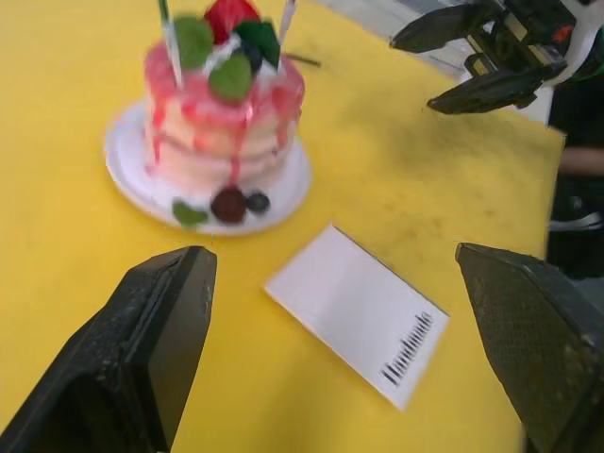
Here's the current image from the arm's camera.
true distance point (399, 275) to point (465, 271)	11.4 centimetres
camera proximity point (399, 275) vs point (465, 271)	Point (465, 271)
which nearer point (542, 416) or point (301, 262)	Point (542, 416)
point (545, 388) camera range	6.5 centimetres
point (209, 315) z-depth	9.4 centimetres
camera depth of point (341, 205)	23.3 centimetres
